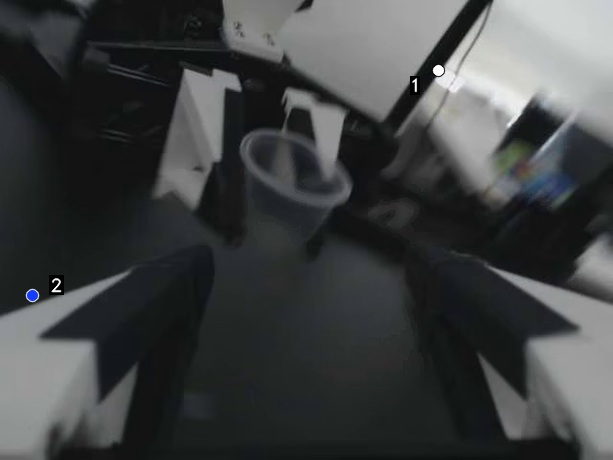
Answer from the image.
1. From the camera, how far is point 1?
76.7 centimetres
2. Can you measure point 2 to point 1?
57.1 centimetres
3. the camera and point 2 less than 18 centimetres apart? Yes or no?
no
